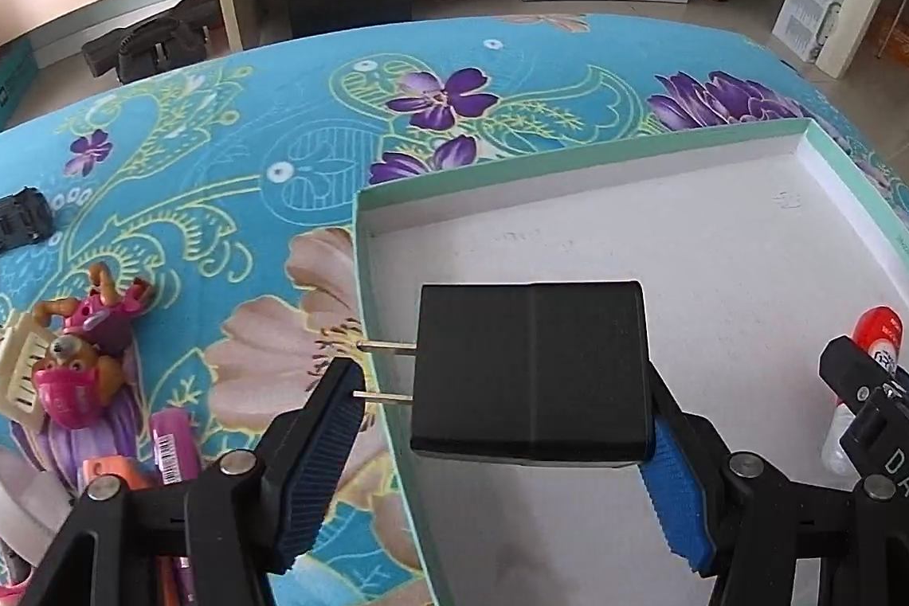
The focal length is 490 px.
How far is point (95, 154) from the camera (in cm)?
24.6
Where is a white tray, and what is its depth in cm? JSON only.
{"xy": [758, 250], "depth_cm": 23.6}
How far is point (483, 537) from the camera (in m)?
0.149
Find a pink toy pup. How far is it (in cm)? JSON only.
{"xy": [84, 361], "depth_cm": 15.2}
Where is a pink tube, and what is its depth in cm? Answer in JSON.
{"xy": [172, 445], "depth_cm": 15.0}
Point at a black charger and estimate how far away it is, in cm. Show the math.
Pixel: (530, 373)
Opposite edges: (413, 377), (651, 373)
Apparent size = sqrt((651 - 413)^2 + (377 - 373)^2) = 238 px
Physical size ≈ 4.9 cm
Depth = focal length * physical size / apparent size = 490 * 4.9 / 238 = 10.1 cm
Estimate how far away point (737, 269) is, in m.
0.227
